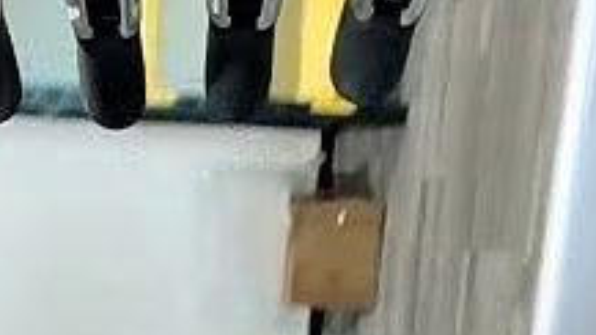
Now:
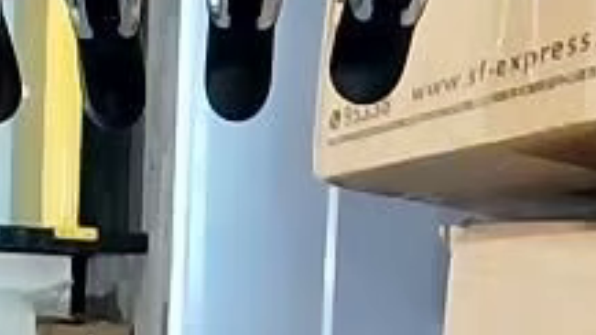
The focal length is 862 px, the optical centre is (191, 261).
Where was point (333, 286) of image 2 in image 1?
out of view
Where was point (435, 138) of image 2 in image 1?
out of view
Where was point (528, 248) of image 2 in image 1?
out of view
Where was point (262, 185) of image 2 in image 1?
out of view
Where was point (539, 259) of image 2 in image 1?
out of view
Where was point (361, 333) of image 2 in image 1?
out of view
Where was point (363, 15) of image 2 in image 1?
on the gripper
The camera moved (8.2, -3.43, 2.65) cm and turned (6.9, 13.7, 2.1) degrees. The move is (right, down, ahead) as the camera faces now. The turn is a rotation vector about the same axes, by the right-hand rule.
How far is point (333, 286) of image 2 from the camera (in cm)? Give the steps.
Match in image 1: out of view, so can't triangulate
Depth ≈ 42.7 cm
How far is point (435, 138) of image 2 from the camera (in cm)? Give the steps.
Match in image 1: out of view, so can't triangulate
Depth ≈ 31.5 cm
